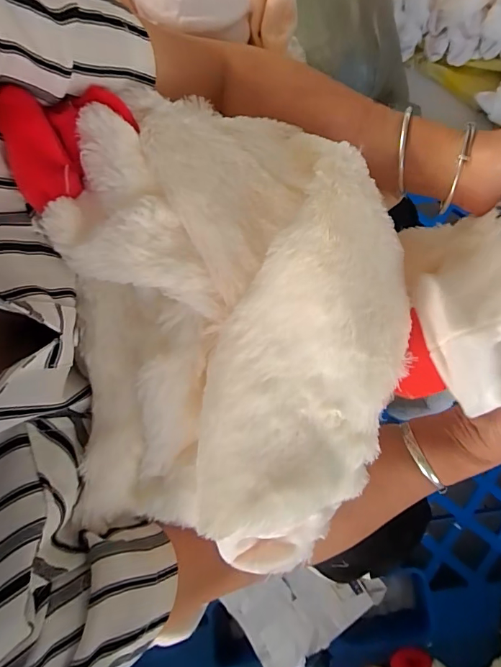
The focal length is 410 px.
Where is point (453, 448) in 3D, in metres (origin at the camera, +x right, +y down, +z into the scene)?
(0.162, 0.089, 0.299)

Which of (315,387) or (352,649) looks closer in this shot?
(315,387)

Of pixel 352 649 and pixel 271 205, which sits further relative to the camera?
pixel 352 649

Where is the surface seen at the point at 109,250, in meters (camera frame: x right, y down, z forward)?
(-0.070, -0.046, 0.234)

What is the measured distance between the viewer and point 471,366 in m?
0.23

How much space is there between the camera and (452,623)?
78.7cm

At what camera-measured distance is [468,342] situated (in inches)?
8.62

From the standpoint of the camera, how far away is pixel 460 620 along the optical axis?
0.79 metres

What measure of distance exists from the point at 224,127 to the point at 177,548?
286 mm

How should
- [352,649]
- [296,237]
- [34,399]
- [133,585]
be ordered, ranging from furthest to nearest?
[352,649] → [133,585] → [34,399] → [296,237]

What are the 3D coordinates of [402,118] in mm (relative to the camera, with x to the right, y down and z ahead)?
(118, -165, 283)

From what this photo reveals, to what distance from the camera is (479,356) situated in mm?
218

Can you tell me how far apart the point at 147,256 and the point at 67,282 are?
56 millimetres

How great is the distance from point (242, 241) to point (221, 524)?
151 millimetres

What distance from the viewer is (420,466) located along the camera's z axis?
312 millimetres

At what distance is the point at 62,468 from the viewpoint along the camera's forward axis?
0.840 ft

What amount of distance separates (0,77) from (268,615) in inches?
35.45

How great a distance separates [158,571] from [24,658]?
82 mm

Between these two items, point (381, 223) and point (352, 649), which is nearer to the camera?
point (381, 223)

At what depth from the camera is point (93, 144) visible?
0.783 ft

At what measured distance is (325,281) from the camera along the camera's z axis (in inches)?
8.35

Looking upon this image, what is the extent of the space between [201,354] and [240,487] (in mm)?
75

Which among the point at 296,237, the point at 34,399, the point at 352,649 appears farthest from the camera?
the point at 352,649
